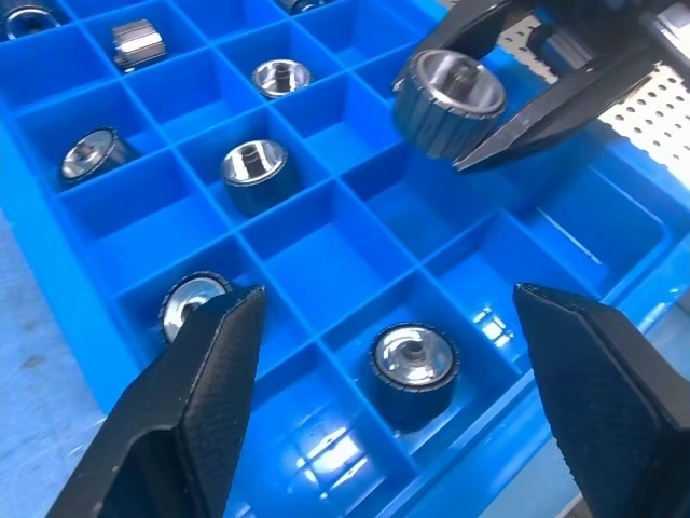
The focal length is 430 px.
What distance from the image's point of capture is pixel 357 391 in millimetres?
141

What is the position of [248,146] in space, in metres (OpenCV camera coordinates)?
(-0.046, -0.055, 0.203)

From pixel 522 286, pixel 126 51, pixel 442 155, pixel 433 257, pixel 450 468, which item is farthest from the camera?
pixel 126 51

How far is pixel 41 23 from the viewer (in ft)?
0.769

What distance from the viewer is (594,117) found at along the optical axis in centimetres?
13.9

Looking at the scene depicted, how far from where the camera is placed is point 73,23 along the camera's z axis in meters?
0.221

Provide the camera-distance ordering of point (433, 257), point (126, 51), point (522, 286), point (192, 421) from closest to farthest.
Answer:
1. point (192, 421)
2. point (522, 286)
3. point (433, 257)
4. point (126, 51)

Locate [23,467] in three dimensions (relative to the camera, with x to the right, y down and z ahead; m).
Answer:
(-0.118, 0.076, 0.154)

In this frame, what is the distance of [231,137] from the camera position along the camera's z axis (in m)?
0.205

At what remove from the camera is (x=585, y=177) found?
198mm

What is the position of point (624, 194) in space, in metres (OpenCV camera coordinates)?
(0.125, -0.029, 0.188)

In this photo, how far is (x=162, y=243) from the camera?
0.635 ft

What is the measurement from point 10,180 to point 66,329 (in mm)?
70

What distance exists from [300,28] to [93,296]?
0.602ft

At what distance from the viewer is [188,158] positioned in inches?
7.76

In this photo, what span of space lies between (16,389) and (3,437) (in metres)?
0.018

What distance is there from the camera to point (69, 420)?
162mm

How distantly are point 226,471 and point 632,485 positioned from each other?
65mm

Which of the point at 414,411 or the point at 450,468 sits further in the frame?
the point at 414,411

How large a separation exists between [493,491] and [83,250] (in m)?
0.161

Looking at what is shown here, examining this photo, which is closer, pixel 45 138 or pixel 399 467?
pixel 399 467

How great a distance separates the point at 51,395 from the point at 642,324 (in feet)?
0.733
